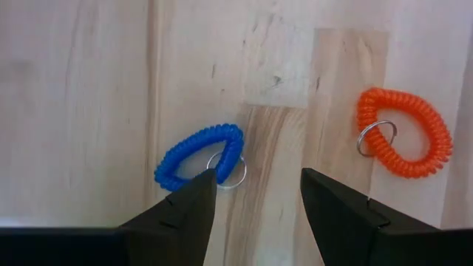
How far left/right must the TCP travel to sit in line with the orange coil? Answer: right: 67 millimetres
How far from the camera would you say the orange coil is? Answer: 131 millimetres
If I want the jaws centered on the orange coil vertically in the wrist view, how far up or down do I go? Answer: up: 30 millimetres
